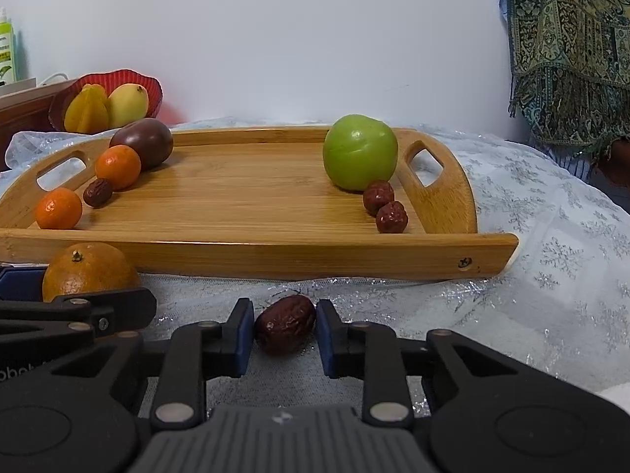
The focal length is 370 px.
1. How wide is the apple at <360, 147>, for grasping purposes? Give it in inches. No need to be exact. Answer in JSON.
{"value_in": 2}
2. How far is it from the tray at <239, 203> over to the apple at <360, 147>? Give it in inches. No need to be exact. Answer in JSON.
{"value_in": 4}
